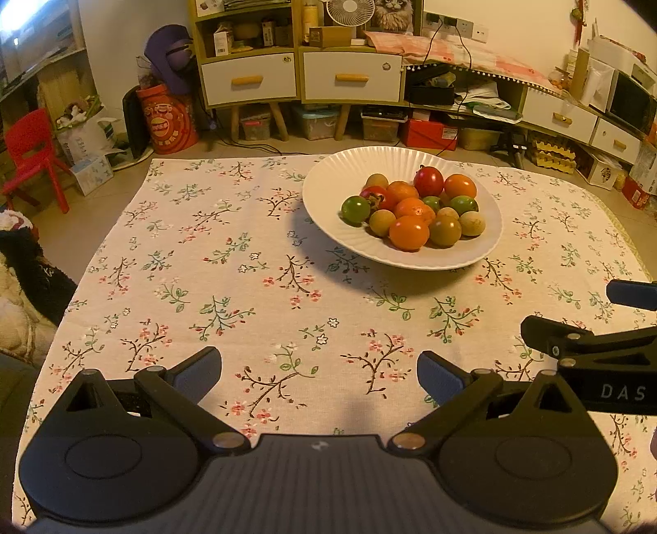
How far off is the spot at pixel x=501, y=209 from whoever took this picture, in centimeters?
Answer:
around 35 cm
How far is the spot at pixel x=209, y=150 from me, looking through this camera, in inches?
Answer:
around 47 in
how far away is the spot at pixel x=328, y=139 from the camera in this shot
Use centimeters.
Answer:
around 119 cm
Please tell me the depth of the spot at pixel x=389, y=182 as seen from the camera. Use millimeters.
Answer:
around 350 mm
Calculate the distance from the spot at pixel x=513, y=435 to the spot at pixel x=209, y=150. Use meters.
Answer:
around 1.39 m
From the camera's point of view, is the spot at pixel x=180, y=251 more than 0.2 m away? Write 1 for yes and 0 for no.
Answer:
1
